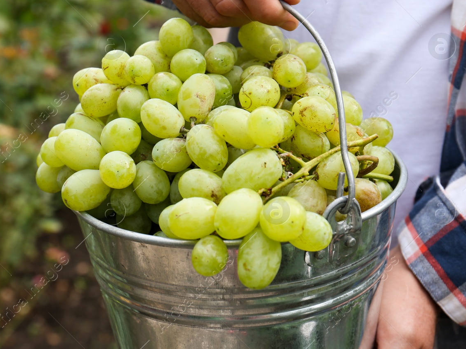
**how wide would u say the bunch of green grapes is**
Close to 227mm.

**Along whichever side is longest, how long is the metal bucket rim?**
Approximately 193mm.

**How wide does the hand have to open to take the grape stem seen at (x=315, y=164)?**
Roughly 5mm.

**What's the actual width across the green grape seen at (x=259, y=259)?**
I'd estimate 25mm.

